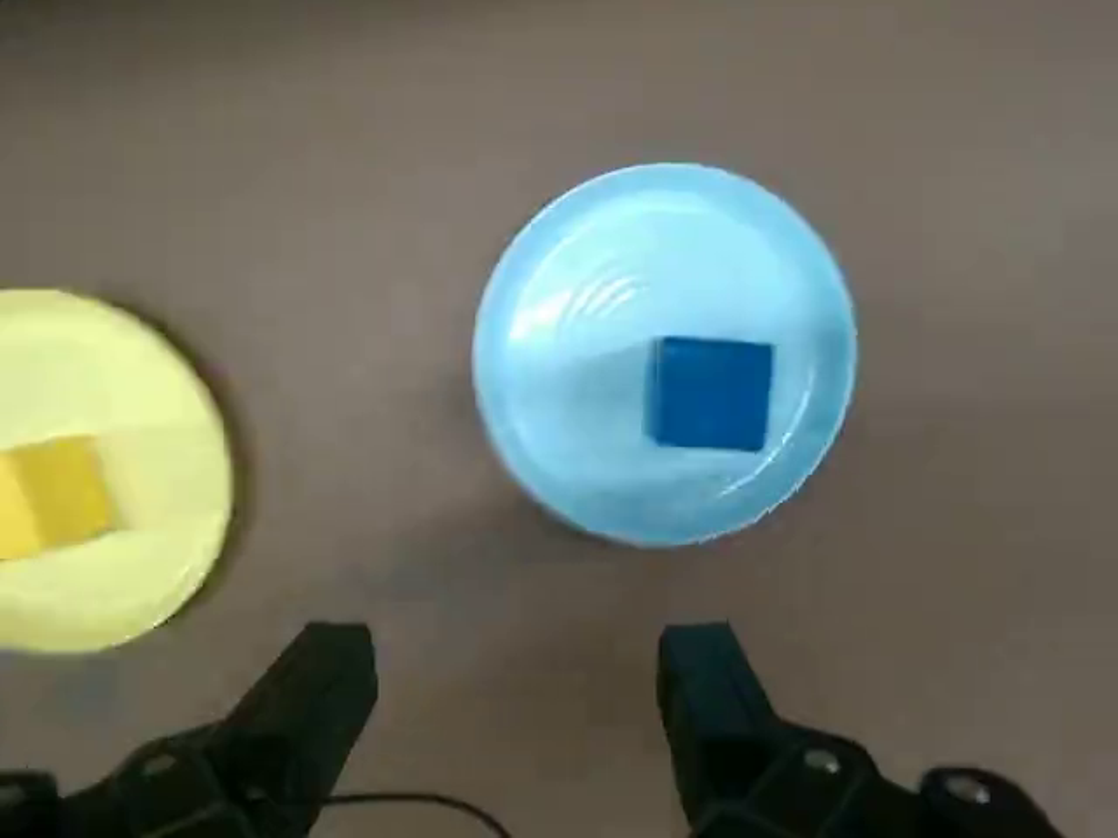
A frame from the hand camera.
Query: If you traced a finger across the picture starting from its left side, would it hit the small solid dark-blue cube at (708, 384) after the yellow cube at (56, 505)?
Result: yes
Query: To move the view from the yellow cube at (56, 505) over to the small solid dark-blue cube at (708, 384), should the camera pan right or left?
Result: right
